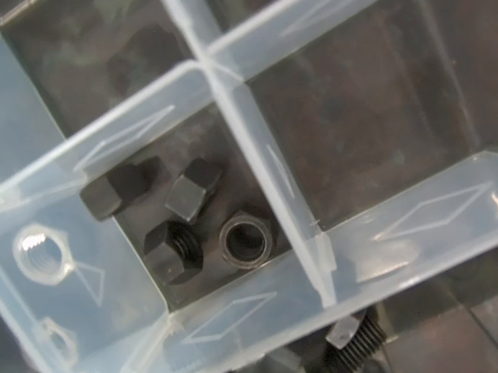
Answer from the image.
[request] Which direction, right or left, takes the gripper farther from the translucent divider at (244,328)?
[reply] Right.
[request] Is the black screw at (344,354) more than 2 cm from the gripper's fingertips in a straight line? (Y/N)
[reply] Y.
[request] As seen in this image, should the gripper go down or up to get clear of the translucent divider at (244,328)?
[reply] Down.
